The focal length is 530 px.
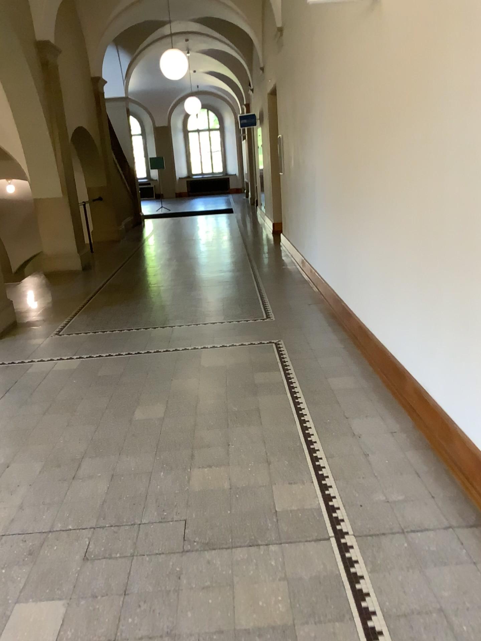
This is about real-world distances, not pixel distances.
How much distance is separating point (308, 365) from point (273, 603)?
2.22 m

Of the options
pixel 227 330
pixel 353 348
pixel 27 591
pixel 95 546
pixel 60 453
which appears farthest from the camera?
pixel 227 330

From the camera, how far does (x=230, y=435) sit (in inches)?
119

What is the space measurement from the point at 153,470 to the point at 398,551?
1254 mm

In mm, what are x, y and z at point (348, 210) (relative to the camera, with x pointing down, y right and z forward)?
(-812, 856, 4195)

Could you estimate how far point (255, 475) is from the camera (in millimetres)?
2627

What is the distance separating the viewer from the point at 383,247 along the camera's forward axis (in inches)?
134

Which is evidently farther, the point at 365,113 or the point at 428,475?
the point at 365,113

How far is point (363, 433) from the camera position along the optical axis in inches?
116

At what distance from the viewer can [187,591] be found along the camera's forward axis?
76.6 inches

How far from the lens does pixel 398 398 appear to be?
3219mm

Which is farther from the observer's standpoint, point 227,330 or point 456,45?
point 227,330

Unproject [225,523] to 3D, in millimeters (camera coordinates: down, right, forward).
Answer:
(905, -60, 2297)

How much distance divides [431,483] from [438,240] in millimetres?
1144

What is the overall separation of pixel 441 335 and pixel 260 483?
3.77 ft

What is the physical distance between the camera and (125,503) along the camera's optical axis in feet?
8.13

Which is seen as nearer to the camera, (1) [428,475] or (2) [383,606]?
(2) [383,606]

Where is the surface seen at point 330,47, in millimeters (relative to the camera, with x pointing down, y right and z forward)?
(-2176, 746, 4359)

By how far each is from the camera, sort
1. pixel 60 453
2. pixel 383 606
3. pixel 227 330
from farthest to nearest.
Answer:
pixel 227 330, pixel 60 453, pixel 383 606

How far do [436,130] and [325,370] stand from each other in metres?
1.89

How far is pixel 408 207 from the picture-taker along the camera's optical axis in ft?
9.54

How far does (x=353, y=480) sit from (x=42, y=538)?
1412 millimetres

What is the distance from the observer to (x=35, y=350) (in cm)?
472
